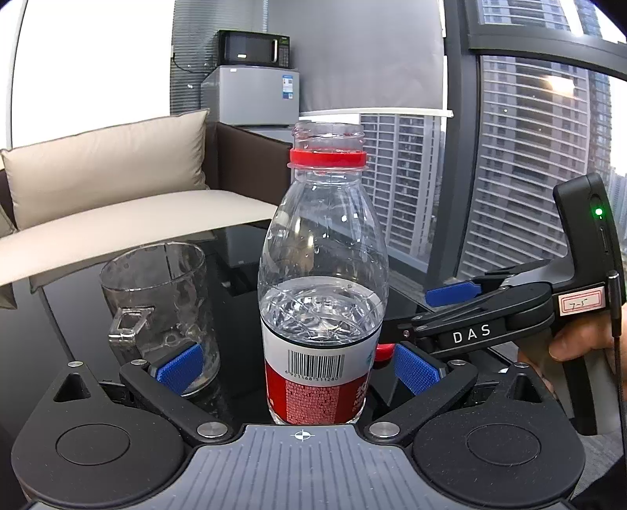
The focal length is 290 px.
What distance separates the point at 205,131 from the bottle at pixel 323,298? No need to be exact.
=> 1.4 m.
dist the point at 425,228 to the point at 294,104? No need to be exact.
=> 1.0 m.
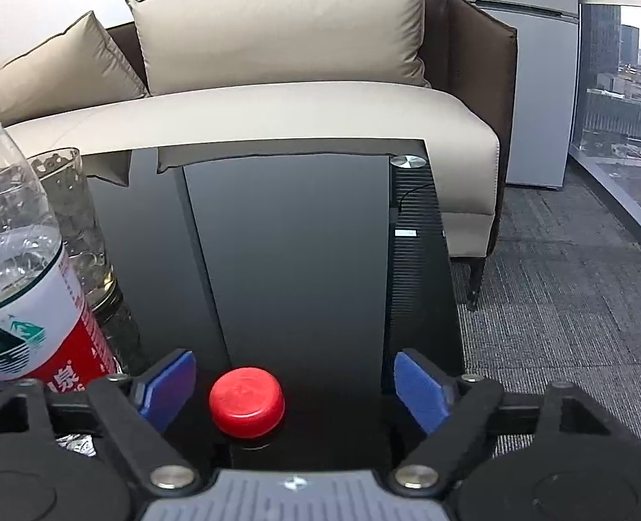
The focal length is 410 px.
What distance separates the red cap at pixel 246,402 from the beige sofa at pixel 275,91? No need to be exact.
=> 0.9 m.
dist the point at 309,71 to the point at 436,289? No need to be exact.
=> 1.1 m.
